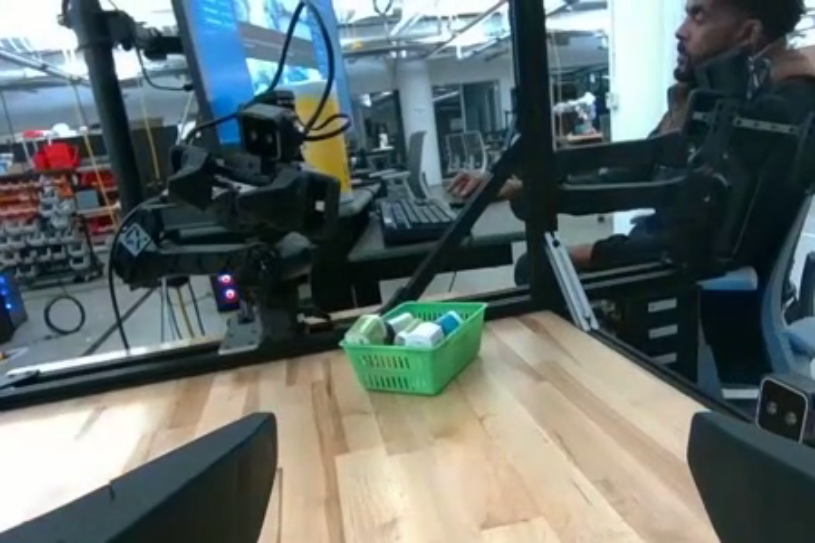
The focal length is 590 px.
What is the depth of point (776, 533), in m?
0.08
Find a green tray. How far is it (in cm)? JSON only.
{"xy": [397, 370], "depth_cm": 59.3}
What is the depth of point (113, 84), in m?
1.03
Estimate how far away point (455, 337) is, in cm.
60.0
